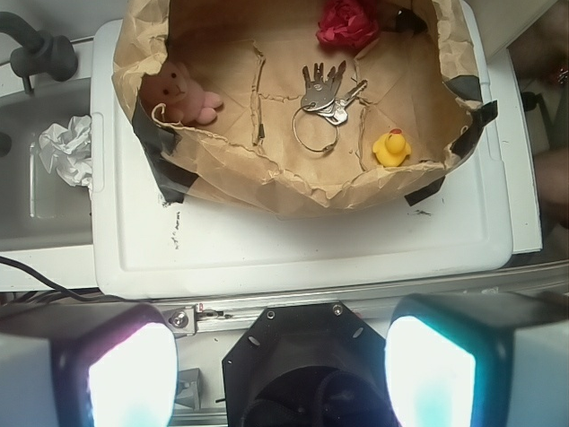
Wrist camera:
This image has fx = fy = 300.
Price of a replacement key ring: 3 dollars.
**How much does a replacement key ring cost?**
A replacement key ring costs 3 dollars.

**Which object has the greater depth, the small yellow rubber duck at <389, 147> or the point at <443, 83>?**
the small yellow rubber duck at <389, 147>

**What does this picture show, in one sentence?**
A gripper camera looks down at an open brown paper bag on a white surface, with a few small toys, a bunch of keys and a reddish-pink flower-like item inside it.

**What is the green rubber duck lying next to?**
The rubber duck is yellow, not green, and it lies near a bunch of keys.

